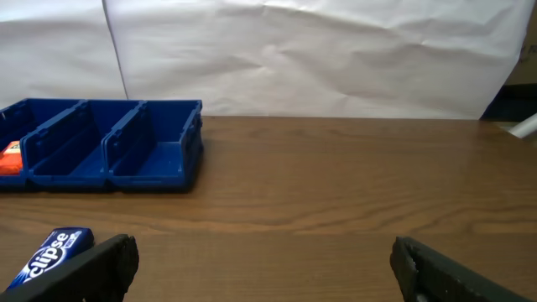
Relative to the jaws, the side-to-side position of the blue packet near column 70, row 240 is 201 millimeters left.
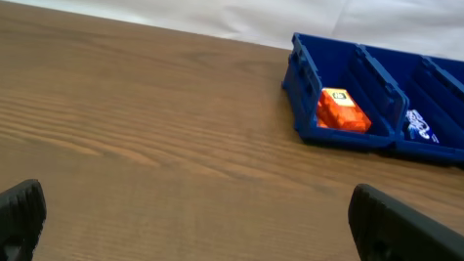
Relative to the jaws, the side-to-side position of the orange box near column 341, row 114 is 160 millimeters right.
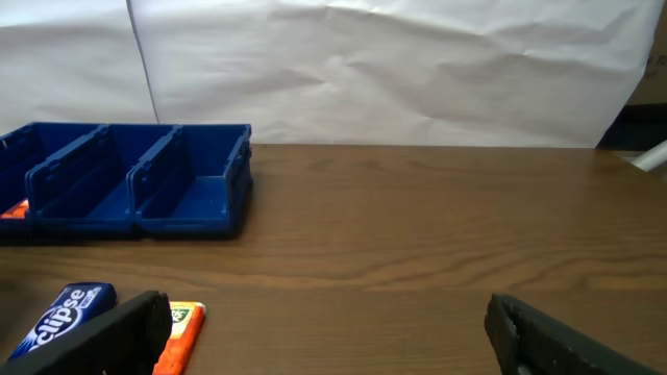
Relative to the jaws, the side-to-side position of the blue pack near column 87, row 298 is 201 millimeters left.
